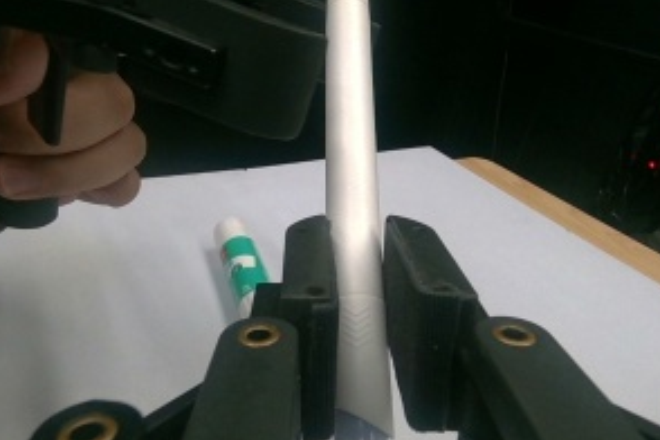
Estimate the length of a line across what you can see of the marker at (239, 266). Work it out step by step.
Physical size ≈ 2.3 cm
Opposite edges: (227, 271), (261, 259)
Size in pixels = √((261 - 227)² + (271 - 259)²) = 36 px
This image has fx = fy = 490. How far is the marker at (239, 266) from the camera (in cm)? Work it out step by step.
Distance from the camera = focal length · physical size / size in pixels = 490 · 2.3 / 36 = 31.3 cm
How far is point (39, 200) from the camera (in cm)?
18.2
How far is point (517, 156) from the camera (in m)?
1.45
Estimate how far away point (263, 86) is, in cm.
10.1
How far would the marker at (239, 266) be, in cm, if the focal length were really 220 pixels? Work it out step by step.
Distance from the camera = focal length · physical size / size in pixels = 220 · 2.3 / 36 = 14.1 cm
